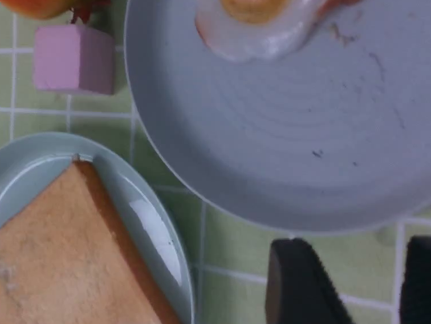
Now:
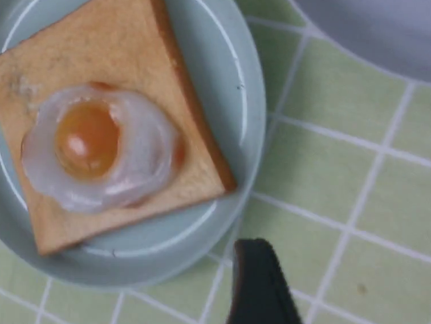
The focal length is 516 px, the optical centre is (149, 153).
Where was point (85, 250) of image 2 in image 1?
out of view
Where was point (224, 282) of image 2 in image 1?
out of view
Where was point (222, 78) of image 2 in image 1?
[157, 237]
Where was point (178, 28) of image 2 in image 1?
[115, 201]
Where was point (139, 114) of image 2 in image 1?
[94, 281]
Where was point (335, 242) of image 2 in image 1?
out of view
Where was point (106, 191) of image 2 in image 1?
out of view
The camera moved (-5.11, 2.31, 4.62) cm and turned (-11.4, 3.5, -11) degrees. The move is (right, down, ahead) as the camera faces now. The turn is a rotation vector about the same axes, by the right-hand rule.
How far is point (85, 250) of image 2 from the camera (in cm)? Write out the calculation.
In image 1: out of view, so can't triangulate
Depth ~ 29.3 cm
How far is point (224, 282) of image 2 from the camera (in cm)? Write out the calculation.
In image 1: out of view, so can't triangulate
Depth ~ 26.4 cm
